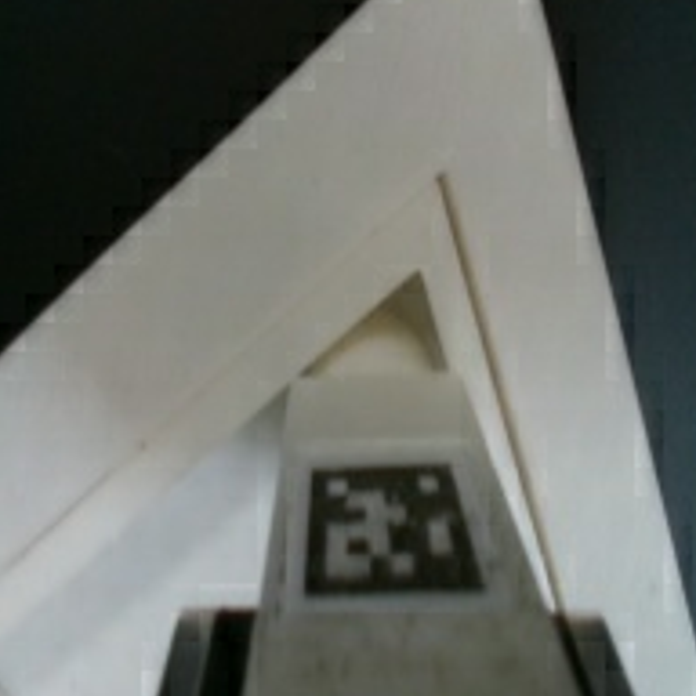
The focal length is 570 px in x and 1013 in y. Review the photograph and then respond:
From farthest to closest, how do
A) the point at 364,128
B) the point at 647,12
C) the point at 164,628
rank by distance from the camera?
1. the point at 164,628
2. the point at 647,12
3. the point at 364,128

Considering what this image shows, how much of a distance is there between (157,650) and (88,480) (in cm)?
4.3

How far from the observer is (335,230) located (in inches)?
3.87

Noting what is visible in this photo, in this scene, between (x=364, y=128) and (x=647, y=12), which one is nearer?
(x=364, y=128)

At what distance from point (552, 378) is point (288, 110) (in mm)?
53

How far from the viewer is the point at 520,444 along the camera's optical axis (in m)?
0.10

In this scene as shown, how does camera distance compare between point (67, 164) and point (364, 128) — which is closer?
point (364, 128)

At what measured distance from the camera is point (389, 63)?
3.71 inches

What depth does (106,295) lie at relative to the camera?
0.332 feet

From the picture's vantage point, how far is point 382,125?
96 millimetres

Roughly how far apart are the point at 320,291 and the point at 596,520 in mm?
55

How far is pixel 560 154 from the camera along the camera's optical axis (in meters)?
0.10

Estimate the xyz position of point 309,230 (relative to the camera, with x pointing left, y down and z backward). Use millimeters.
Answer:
(7, -11, -98)

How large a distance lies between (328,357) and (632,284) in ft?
0.23

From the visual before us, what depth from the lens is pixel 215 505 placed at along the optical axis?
0.439 feet

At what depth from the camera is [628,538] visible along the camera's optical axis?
0.10m

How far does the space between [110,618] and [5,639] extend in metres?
0.03

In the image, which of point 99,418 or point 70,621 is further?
point 70,621

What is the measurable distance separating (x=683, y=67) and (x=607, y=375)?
46 millimetres

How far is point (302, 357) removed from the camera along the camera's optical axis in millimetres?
102

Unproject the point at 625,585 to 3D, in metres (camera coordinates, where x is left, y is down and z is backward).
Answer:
(-0.051, 0.025, -0.106)

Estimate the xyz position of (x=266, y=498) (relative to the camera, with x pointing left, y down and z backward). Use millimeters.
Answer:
(19, 20, -133)

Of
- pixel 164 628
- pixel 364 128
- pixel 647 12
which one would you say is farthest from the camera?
pixel 164 628
